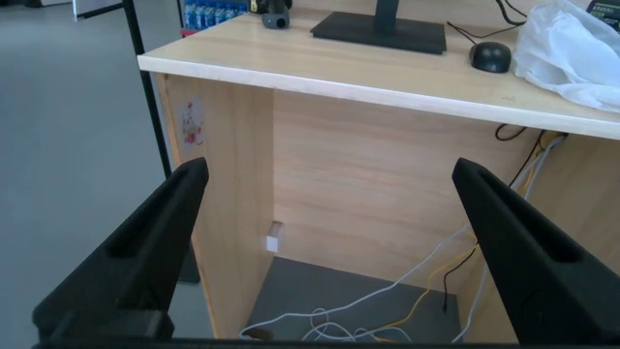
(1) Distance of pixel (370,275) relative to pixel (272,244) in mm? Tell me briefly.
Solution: Estimated: 410 millimetres.
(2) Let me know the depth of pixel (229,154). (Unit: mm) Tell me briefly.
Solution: Its depth is about 680 millimetres.
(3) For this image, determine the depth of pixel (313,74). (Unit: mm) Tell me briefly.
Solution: About 393 millimetres.
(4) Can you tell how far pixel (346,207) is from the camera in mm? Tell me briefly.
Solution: Roughly 1053 millimetres from the viewpoint.
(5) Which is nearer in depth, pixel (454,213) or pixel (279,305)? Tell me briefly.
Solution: Pixel (454,213) is nearer.
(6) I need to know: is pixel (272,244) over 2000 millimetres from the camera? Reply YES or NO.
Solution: NO
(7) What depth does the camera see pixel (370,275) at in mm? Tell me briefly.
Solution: It's about 1233 millimetres away.
